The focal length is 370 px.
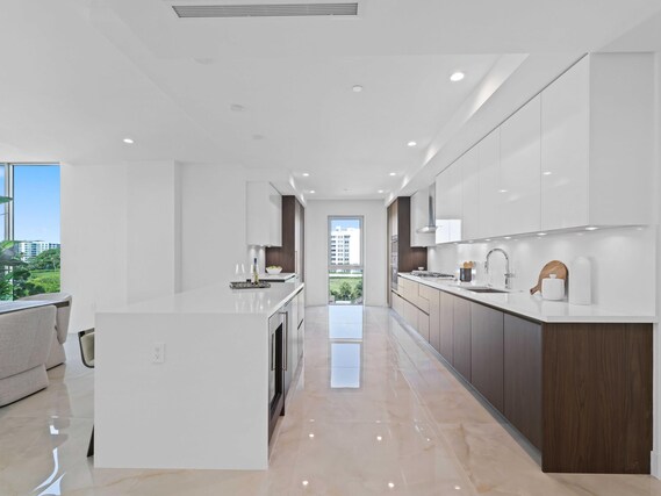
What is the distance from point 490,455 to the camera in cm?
228

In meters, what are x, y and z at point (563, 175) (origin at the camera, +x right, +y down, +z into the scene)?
(1.47, -0.45, 2.38)

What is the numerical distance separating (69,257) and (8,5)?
4.62 m

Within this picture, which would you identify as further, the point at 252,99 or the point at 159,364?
the point at 252,99

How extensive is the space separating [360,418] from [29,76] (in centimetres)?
376

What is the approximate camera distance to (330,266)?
30.3 feet

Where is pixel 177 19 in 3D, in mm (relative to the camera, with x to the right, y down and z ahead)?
(-721, -1075, 1745)

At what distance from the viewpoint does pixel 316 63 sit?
2684 mm

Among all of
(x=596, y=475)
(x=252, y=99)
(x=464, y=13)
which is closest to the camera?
(x=464, y=13)

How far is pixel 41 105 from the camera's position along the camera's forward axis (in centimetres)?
360

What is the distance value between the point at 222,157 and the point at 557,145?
433cm

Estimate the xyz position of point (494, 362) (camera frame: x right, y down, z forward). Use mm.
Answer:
(1186, 834, 2727)

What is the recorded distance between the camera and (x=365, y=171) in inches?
239

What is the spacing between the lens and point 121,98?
11.3 ft

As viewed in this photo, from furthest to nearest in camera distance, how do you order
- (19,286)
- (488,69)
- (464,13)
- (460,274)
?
(19,286) → (460,274) → (488,69) → (464,13)

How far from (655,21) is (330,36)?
5.08 ft

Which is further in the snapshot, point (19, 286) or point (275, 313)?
point (19, 286)

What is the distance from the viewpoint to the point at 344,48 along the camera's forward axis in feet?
6.62

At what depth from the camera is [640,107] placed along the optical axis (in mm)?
2135

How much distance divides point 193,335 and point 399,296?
548 cm

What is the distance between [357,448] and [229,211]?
14.2 ft

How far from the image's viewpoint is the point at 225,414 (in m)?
2.13
